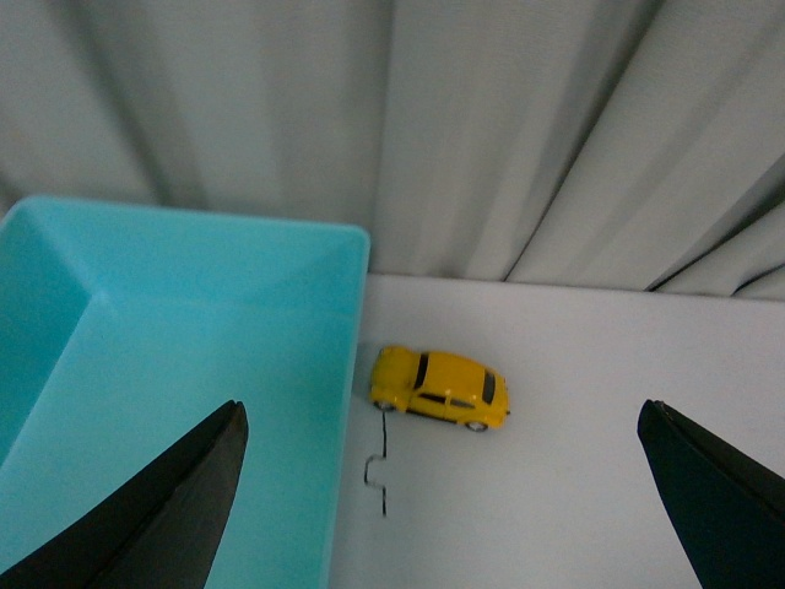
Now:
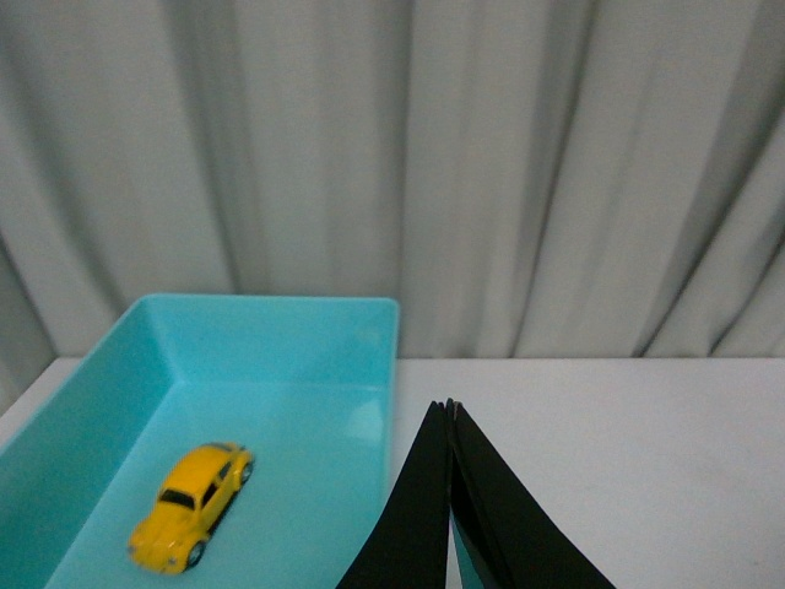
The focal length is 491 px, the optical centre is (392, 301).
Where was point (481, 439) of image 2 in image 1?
on the gripper
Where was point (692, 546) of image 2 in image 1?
[664, 537]
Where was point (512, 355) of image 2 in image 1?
[506, 279]
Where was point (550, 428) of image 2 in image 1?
[536, 383]
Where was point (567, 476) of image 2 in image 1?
[546, 446]
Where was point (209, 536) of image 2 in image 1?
hidden
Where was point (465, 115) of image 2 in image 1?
out of view
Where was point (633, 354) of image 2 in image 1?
[647, 288]
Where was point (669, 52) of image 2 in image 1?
out of view
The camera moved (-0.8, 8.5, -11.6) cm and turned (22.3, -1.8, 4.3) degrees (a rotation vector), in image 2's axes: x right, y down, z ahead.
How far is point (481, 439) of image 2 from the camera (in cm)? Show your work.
Match in image 1: it moves with the camera, so can't triangulate
Depth by eye ≈ 8.5 cm
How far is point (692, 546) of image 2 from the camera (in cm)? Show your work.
Match in image 1: (664, 537)
Lens distortion: small
With the camera's turn undone = (664, 537) rotated by (-22.3, 1.8, -4.3) degrees = (814, 822)
Shift in y = 822 - 546 = 276 px
Pixels from centre = 822 - 301 = 521 px
Depth = (focal length × move down - pixels from centre × move ahead) / shift = (491 × 8.5 - 521 × (-11.6)) / 276 = (4173.5 - (-6043.6)) / 276 = 10217.1 / 276 = 37.0 cm
